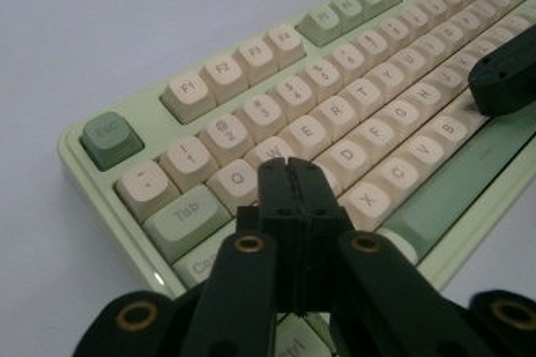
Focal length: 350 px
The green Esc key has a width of 1.9 cm.
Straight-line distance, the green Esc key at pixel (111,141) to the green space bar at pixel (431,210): 12.5 cm.
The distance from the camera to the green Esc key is 13.4 cm.
